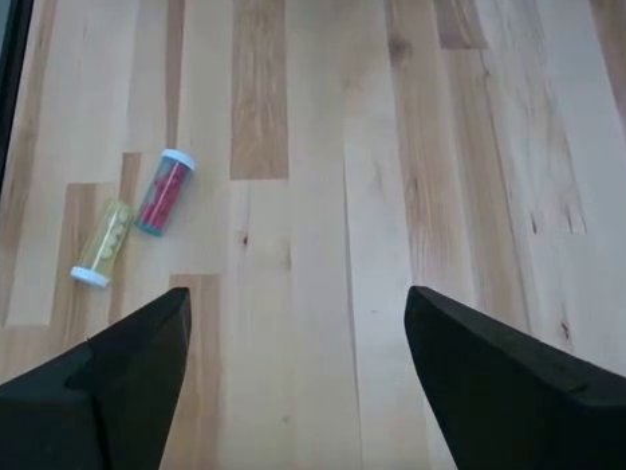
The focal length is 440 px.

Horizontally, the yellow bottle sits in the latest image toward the left.
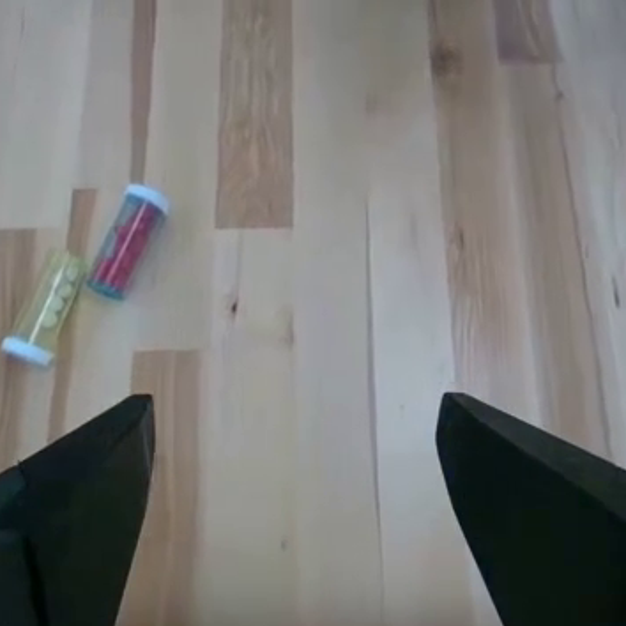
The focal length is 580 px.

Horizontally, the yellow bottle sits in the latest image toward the left.
